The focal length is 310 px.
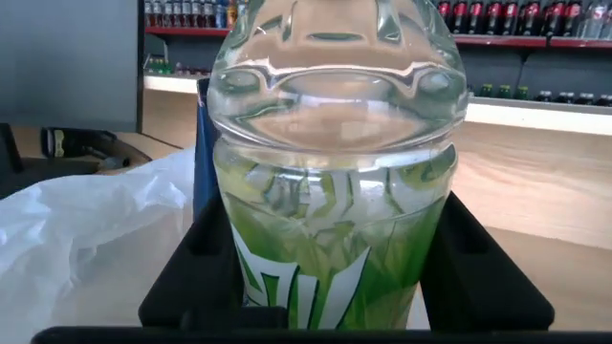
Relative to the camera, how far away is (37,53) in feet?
1.510

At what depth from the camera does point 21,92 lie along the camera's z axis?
465 mm

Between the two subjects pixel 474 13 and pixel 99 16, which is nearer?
pixel 99 16

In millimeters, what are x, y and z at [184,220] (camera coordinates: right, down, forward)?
(-93, 38, 244)

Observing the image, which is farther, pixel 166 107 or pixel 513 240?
pixel 166 107

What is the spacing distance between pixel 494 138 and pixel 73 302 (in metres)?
0.469

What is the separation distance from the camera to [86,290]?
0.599ft

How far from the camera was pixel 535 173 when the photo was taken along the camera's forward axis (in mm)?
411

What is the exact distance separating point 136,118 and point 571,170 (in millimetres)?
596

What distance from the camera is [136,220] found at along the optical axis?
21.3 centimetres

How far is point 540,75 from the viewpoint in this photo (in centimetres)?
157.0

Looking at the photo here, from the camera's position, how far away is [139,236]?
21.7 cm

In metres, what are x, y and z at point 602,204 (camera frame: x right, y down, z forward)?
(0.382, 0.041, 0.394)

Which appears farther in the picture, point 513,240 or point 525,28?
point 525,28

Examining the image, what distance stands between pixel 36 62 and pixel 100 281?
1.460 feet

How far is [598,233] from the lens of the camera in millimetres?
404

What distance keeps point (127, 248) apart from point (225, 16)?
191.8cm
